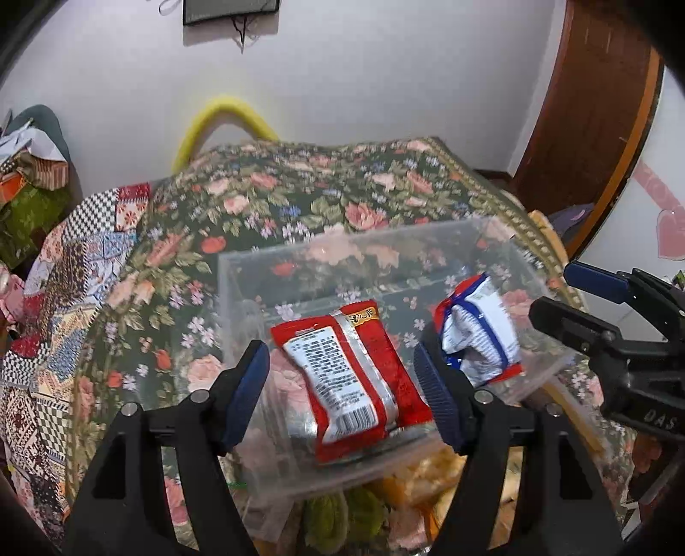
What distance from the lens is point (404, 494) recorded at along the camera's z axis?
0.112m

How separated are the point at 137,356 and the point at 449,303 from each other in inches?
11.14

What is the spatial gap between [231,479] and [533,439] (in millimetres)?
201

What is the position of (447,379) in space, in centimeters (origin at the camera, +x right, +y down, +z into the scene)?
(3.6, 3.5, 8.1)

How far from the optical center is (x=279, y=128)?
111.2 centimetres

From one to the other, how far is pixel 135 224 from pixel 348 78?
3.627ft

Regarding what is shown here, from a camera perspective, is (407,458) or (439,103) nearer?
(407,458)

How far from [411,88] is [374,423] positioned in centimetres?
151.0

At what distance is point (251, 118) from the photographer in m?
1.015

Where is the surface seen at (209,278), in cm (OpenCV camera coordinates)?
(-13.3, 0.2, 23.9)

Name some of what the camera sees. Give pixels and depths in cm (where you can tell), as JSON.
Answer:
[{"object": "red snack packet", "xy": [351, 377], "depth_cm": 17.1}, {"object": "wooden door", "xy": [591, 107]}, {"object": "clear plastic bin", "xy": [240, 274]}]

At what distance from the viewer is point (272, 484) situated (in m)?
0.096

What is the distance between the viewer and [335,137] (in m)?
1.250

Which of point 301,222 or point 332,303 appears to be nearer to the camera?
point 332,303

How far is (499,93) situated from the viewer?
47.44 inches

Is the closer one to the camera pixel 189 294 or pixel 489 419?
pixel 489 419

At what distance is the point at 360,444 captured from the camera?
0.493 feet

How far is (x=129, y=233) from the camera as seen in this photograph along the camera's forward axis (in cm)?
52.3
